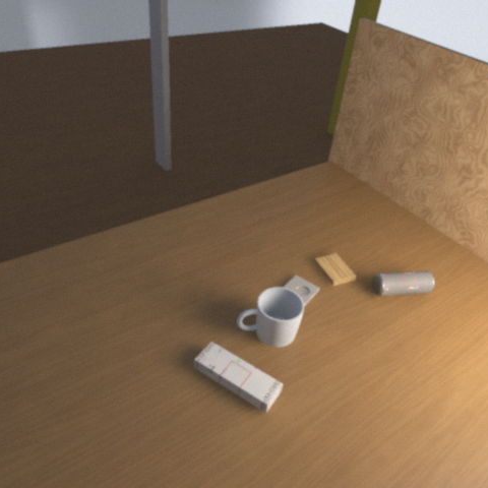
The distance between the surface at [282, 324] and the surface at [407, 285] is 13.4 inches.
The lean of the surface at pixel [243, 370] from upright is 90°.
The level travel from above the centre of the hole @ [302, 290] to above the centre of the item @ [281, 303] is 5.1 inches.
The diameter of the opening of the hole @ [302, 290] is 1.3 inches.
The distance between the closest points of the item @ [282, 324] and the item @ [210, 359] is 2.2 inches.
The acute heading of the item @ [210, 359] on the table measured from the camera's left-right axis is 34°.
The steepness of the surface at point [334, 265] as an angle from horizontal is 0°.
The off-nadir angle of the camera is 51°.
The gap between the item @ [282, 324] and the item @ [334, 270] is 6.2 inches.
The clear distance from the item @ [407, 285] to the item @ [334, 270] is 1.5 inches.
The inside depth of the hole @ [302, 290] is 0.2 inches.
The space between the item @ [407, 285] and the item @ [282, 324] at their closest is 8.5 inches.
